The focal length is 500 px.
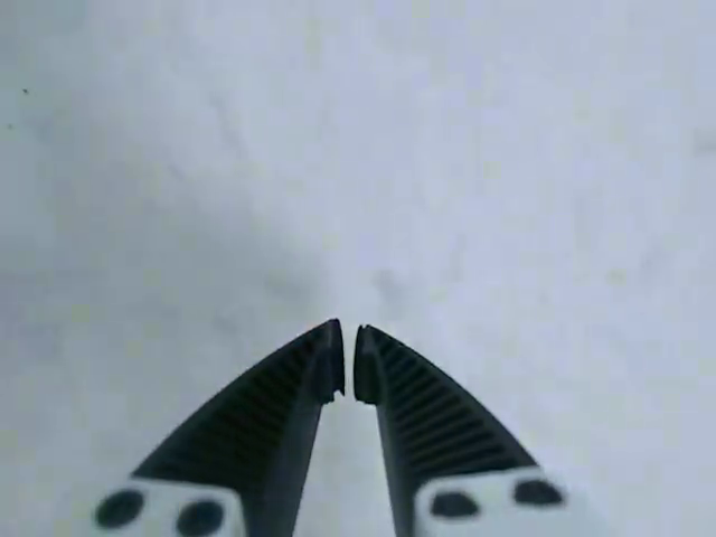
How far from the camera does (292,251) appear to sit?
14.2 centimetres

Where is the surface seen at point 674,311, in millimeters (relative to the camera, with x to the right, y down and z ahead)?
(86, 12, 144)

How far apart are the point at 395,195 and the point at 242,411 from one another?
0.231 ft

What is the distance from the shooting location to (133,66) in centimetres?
13.2

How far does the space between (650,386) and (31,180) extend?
0.605 feet

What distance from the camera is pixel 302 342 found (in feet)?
0.388

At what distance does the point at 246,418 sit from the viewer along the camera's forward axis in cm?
9.4

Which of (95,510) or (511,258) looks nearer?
(95,510)

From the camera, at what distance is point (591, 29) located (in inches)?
5.08

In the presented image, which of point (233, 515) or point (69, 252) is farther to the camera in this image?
point (69, 252)

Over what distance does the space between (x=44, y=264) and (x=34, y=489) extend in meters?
0.074

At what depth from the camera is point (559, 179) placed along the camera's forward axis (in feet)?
0.448

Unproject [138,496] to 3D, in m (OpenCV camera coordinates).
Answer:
(-0.034, 0.033, 0.074)

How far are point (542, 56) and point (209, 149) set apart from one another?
9.0 centimetres

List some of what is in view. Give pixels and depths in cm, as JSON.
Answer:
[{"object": "tabletop", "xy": [469, 158], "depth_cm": 13.6}]

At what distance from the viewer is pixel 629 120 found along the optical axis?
0.437 feet

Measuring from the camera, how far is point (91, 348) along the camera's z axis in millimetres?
148
